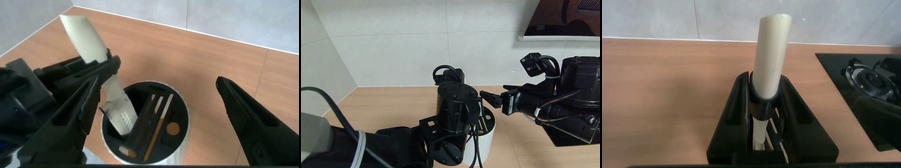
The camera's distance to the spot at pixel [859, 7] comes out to 636 mm.
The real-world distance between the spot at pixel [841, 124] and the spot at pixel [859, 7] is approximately 519 mm.
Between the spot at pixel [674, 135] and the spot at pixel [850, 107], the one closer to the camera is the spot at pixel [674, 135].
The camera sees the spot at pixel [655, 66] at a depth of 467 mm.
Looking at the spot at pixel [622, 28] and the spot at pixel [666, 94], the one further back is the spot at pixel [622, 28].
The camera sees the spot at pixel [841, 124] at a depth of 470 mm.
